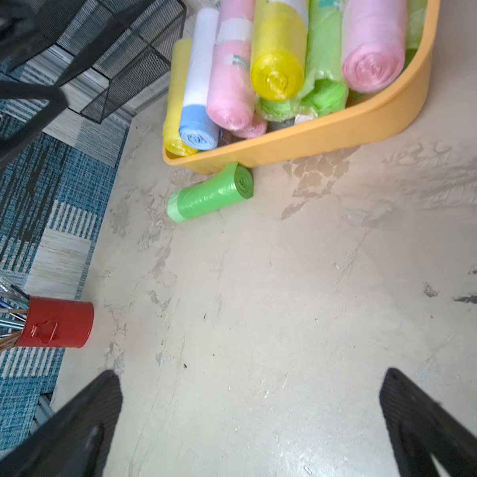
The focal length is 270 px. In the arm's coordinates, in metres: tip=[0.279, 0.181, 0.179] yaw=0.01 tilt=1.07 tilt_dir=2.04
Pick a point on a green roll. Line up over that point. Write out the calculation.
Green roll: at (227, 187)
Where the gripper would land: (383, 380)
Offset right in the picture ~ -0.137 m
Offset up in the picture ~ 0.207 m
Picture right, in the arm's axes = (cos(yaw), sin(yaw)) = (cos(0.01), sin(0.01)) = (1.000, 0.010)
Picture up, in the arm's axes = (-sin(yaw), cos(yaw)) = (-0.010, 1.000)
Move = offset right * picture right + offset up * picture up = -0.137 * (1.000, 0.010) + 0.207 * (-0.010, 1.000) = (-0.139, 0.206) m
Goal = tip + move = (0.279, 0.181) + (-0.139, 0.206) = (0.140, 0.387) m
Distance to move = sqrt((-0.139)**2 + 0.206**2) = 0.249 m
Lined up before the move (within 0.02 m)? 0.249 >= 0.02, so no
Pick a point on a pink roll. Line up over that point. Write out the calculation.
Pink roll: at (373, 18)
Where the gripper would land: (383, 380)
Offset right in the picture ~ 0.066 m, ignoring height (the point only appears left of the landing spot because of the viewpoint)
Offset up in the picture ~ 0.232 m
Picture right, in the arm's axes = (cos(yaw), sin(yaw)) = (cos(0.01), sin(0.01)) = (1.000, 0.010)
Picture up, in the arm's axes = (-sin(yaw), cos(yaw)) = (-0.010, 1.000)
Move = offset right * picture right + offset up * picture up = 0.066 * (1.000, 0.010) + 0.232 * (-0.010, 1.000) = (0.064, 0.233) m
Goal = tip + move = (0.279, 0.181) + (0.064, 0.233) = (0.343, 0.414) m
Distance to move = sqrt(0.064**2 + 0.233**2) = 0.242 m
Lined up before the move (within 0.02 m)? 0.242 >= 0.02, so no
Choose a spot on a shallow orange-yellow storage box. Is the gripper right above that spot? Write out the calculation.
Shallow orange-yellow storage box: at (379, 118)
Where the gripper would land: (383, 380)
Offset right in the picture ~ 0.049 m
Offset up in the picture ~ 0.184 m
Picture right, in the arm's axes = (cos(yaw), sin(yaw)) = (cos(0.01), sin(0.01)) = (1.000, 0.010)
Picture up, in the arm's axes = (-sin(yaw), cos(yaw)) = (-0.010, 1.000)
Move = offset right * picture right + offset up * picture up = 0.049 * (1.000, 0.010) + 0.184 * (-0.010, 1.000) = (0.047, 0.184) m
Goal = tip + move = (0.279, 0.181) + (0.047, 0.184) = (0.326, 0.365) m
Distance to move = sqrt(0.047**2 + 0.184**2) = 0.190 m
Lined up (within 0.02 m)? 0.190 >= 0.02, so no
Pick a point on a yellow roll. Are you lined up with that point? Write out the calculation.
Yellow roll: at (278, 57)
Where the gripper would land: (383, 380)
Offset right in the picture ~ -0.003 m
Offset up in the picture ~ 0.224 m
Picture right, in the arm's axes = (cos(yaw), sin(yaw)) = (cos(0.01), sin(0.01)) = (1.000, 0.010)
Picture up, in the arm's axes = (-sin(yaw), cos(yaw)) = (-0.010, 1.000)
Move = offset right * picture right + offset up * picture up = -0.003 * (1.000, 0.010) + 0.224 * (-0.010, 1.000) = (-0.005, 0.224) m
Goal = tip + move = (0.279, 0.181) + (-0.005, 0.224) = (0.274, 0.405) m
Distance to move = sqrt((-0.005)**2 + 0.224**2) = 0.224 m
Lined up (within 0.02 m)? 0.224 >= 0.02, so no
